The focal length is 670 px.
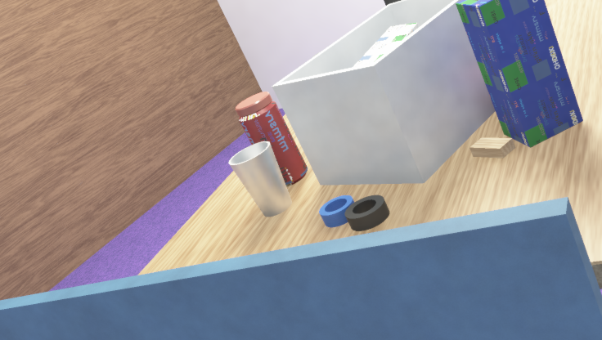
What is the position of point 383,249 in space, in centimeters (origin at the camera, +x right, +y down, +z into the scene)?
(5.8, 5.6, 47.4)

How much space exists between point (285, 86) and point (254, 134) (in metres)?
0.125

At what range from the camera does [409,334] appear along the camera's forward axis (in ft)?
1.657

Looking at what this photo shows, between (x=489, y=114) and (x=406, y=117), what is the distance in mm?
183

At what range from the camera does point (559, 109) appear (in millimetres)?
823

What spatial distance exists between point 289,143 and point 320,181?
0.285 ft

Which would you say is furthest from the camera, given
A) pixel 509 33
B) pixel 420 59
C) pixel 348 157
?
pixel 348 157

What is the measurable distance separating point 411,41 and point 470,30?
0.075 m

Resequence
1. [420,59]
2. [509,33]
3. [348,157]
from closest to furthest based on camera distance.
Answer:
[509,33] → [420,59] → [348,157]

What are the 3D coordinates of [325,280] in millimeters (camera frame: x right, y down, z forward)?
(18, 84, 510)

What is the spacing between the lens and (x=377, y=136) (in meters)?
0.883

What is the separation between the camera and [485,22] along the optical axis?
0.776 metres

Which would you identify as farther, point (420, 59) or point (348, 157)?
point (348, 157)

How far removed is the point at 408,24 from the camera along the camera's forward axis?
1.038 metres

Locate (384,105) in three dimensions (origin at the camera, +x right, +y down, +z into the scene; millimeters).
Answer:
(105, -80, 843)

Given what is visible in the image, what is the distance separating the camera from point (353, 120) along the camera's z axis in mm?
896

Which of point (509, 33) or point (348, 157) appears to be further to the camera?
point (348, 157)

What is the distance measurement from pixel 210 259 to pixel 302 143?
217mm

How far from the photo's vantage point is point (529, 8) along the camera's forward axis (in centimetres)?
78.1

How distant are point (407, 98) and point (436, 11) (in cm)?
28.2

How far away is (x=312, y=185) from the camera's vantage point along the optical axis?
3.410 ft

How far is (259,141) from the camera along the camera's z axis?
105.0 cm
